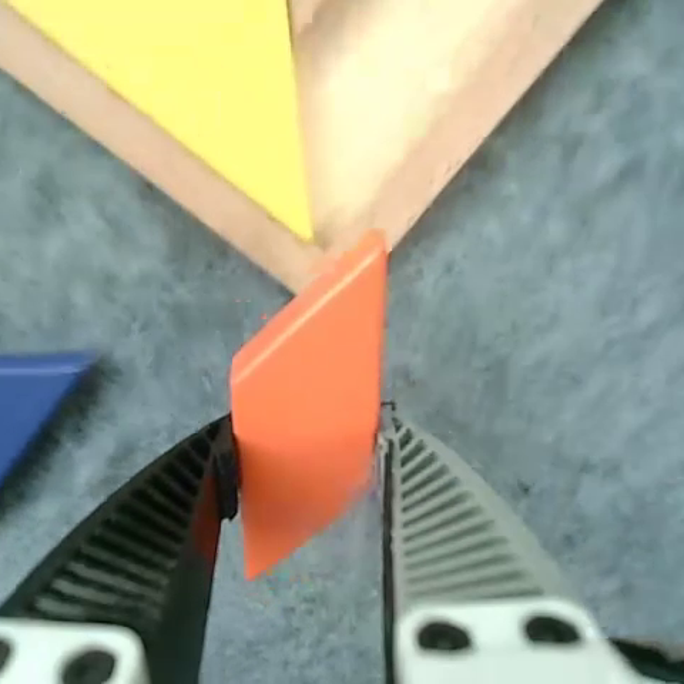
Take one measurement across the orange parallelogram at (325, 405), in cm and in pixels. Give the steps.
Actual size ≈ 2.8 cm
Endpoints: (231, 401), (379, 408)
Size in the image = √((379 - 231)² + (408 - 401)²) = 148 px
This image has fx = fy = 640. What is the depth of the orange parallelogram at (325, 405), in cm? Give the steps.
Depth = focal length × actual size / size in the image = 640 × 2.8 / 148 = 12.1 cm
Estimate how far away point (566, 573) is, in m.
0.161
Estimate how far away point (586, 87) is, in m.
0.122
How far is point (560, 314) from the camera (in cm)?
13.9
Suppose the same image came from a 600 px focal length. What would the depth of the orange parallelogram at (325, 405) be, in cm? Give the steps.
Depth = focal length × actual size / size in the image = 600 × 2.8 / 148 = 11.4 cm
